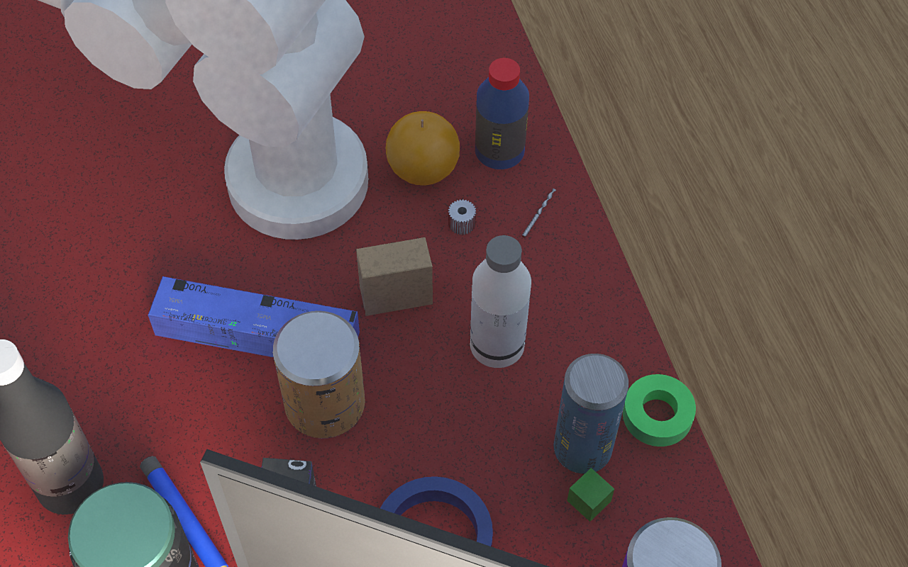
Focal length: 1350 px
Distance (the block at column 590, row 495, the gear at column 462, row 217): 0.32 meters
point column 41, row 57 observed depth: 1.47 meters
lens-to-can at column 589, row 412 distance: 1.10 meters
